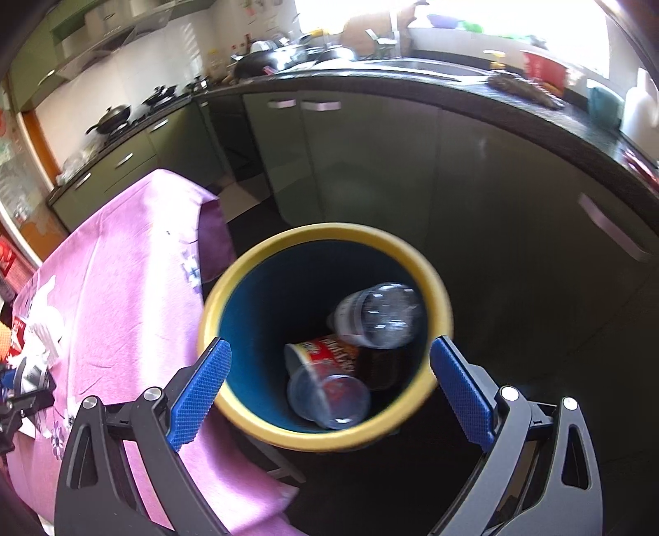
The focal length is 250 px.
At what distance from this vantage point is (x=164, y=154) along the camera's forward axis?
52.35 inches

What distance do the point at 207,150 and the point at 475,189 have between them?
1768 mm

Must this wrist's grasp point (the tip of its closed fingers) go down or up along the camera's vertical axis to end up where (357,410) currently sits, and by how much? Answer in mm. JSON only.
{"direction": "down", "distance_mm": 90}

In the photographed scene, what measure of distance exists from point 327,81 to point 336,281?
1.399ft

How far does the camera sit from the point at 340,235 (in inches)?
11.24

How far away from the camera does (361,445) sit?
14.6 cm

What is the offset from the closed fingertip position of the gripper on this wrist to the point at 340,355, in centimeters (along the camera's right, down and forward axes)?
(1.5, 6.9, 18.2)

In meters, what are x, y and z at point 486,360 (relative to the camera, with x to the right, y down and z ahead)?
(0.423, 0.234, 0.550)

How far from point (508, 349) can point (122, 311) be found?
695 millimetres

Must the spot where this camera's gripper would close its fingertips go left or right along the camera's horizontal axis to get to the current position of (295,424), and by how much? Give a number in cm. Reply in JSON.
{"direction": "left", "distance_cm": 3.2}

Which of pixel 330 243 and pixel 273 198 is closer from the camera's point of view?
pixel 330 243

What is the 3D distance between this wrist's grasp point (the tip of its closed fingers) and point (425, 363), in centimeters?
9.4

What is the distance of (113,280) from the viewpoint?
22.8cm

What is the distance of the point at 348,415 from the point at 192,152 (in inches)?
72.89

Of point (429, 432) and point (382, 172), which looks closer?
point (382, 172)

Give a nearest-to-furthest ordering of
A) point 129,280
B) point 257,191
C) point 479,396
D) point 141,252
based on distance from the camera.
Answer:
1. point 479,396
2. point 129,280
3. point 141,252
4. point 257,191

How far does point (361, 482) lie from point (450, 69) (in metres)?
1.263

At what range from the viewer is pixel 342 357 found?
12.16 inches

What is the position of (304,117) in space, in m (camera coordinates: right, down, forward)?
(-0.062, -0.407, 0.578)

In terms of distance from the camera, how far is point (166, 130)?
4.076ft

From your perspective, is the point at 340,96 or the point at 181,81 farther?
the point at 181,81

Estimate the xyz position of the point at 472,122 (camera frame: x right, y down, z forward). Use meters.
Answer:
(0.204, -0.211, 0.270)

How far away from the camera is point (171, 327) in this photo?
8.29 inches

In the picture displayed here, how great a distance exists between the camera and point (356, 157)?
534 mm

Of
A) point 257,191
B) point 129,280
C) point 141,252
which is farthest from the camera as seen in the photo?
point 257,191

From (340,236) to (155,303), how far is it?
0.689ft

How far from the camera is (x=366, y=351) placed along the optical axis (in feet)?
1.057
